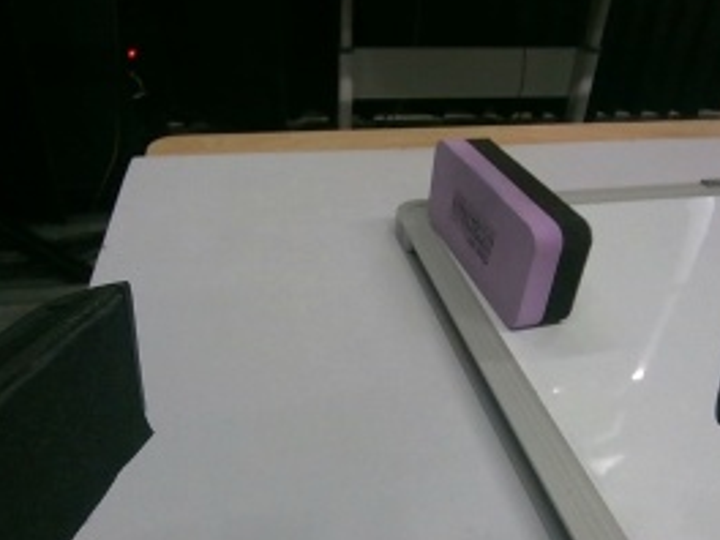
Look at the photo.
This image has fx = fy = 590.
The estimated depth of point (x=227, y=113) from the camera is 1824 mm.
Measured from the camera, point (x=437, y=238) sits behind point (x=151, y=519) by 139 mm.
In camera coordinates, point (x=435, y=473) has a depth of 203 mm.
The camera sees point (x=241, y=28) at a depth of 1674 mm.
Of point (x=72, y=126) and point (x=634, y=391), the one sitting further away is point (x=72, y=126).
